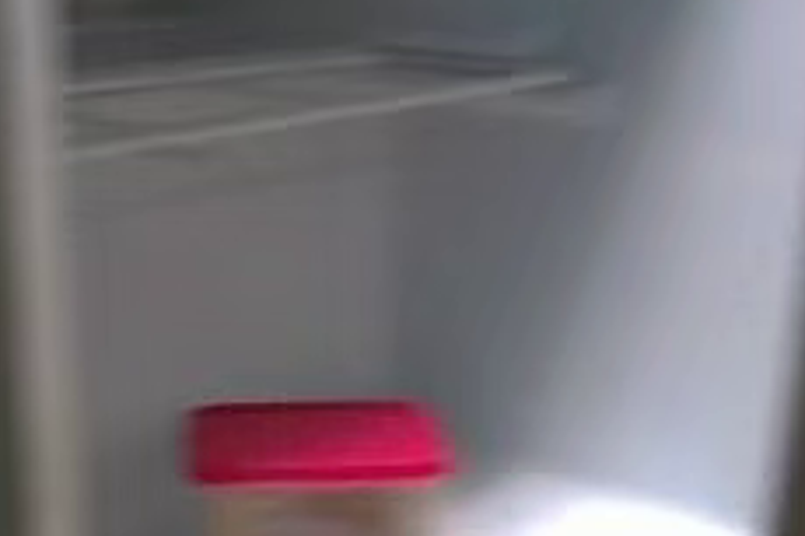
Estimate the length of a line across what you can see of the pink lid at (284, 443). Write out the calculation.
Actual span ≈ 8.7 cm
Edges: (187, 443), (446, 443)
Span in the image = 446 - 187 = 259 px
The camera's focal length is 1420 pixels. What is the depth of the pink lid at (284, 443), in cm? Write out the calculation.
Depth = focal length · actual span / span in the image = 1420 · 8.7 / 259 = 47.7 cm
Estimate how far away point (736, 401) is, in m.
0.521
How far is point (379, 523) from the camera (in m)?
0.475
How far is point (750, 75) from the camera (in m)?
0.495
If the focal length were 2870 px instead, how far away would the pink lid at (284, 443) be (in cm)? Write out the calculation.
Depth = focal length · actual span / span in the image = 2870 · 8.7 / 259 = 96.4 cm
